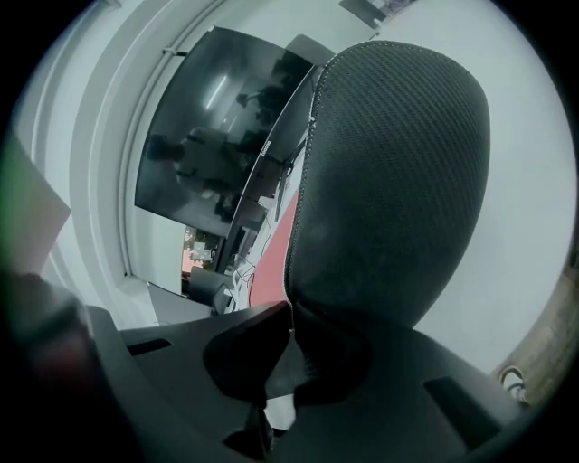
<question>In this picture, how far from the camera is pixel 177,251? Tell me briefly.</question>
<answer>Estimated at 82.3 cm.</answer>
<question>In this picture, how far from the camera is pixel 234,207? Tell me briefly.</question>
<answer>Estimated at 39.6 cm.</answer>
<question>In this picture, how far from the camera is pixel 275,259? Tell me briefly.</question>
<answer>Estimated at 28.3 cm.</answer>
